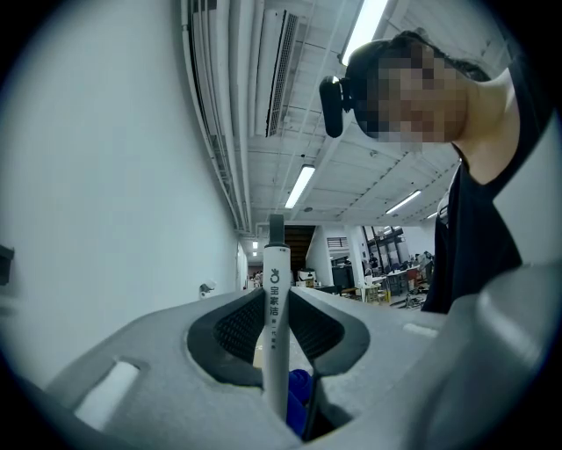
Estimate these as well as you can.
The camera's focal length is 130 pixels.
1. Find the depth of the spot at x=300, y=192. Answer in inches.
90.7 in
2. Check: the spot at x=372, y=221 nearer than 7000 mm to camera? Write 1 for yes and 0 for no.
1
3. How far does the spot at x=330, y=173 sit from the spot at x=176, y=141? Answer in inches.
95.0 in
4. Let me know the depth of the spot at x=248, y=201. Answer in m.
2.484 m
